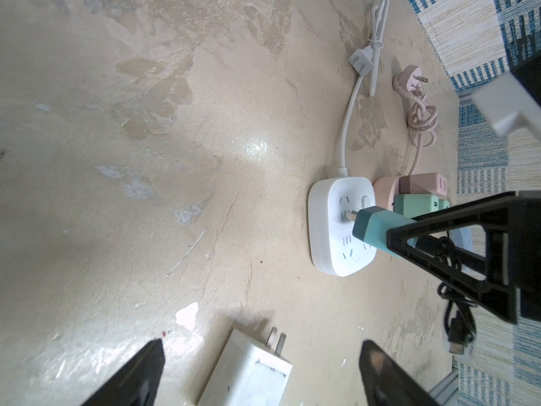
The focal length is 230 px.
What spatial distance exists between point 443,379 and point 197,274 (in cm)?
67.4

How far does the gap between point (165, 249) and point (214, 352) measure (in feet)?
0.29

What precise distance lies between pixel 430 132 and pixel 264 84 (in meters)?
0.36

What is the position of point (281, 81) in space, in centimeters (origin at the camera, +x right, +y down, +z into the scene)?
(1.0, -11.5, 22.7)

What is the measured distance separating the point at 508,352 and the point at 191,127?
33.14 inches

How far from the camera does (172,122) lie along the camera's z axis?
160 millimetres

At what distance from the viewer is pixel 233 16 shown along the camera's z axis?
0.19 meters

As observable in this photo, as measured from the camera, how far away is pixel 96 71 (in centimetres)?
13.1

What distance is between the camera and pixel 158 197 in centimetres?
15.3

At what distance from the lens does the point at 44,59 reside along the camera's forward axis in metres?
0.12

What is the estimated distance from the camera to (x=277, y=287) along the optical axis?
222mm

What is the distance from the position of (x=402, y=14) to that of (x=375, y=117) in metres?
0.24

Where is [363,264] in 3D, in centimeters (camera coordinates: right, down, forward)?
(10.6, 6.6, 26.8)

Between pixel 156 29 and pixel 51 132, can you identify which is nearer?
pixel 51 132

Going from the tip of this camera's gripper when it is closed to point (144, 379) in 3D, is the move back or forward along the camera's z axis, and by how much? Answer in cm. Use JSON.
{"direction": "back", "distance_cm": 1.8}

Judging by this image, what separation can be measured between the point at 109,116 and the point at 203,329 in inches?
6.02

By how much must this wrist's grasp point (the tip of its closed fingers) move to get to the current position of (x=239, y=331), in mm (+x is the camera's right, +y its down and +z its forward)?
(-23, 53, 99)

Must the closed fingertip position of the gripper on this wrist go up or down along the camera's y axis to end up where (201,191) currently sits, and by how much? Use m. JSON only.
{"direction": "up", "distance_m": 0.057}

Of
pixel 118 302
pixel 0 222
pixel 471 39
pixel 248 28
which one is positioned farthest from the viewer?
pixel 471 39

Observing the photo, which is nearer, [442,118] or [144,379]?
[144,379]

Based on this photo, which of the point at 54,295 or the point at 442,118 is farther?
the point at 442,118

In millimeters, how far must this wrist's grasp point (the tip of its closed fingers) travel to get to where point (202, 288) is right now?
93

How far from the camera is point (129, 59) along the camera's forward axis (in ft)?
0.47

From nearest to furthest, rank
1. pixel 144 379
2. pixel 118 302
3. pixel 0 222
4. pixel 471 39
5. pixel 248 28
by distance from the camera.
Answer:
pixel 144 379
pixel 0 222
pixel 118 302
pixel 248 28
pixel 471 39

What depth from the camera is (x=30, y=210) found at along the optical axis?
11.4 centimetres

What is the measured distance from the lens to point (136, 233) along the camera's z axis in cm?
14.5

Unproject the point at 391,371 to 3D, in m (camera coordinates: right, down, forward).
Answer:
(0.040, 0.052, 0.079)
